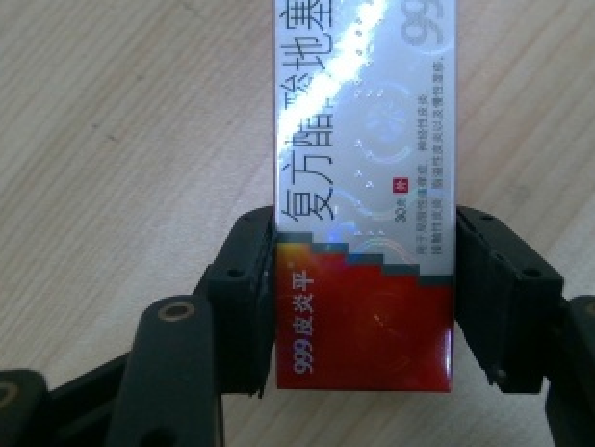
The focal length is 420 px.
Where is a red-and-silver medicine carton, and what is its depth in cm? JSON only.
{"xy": [366, 35], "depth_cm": 7.7}
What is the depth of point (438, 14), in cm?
7.6
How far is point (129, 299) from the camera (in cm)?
12.0
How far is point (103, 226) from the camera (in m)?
0.12
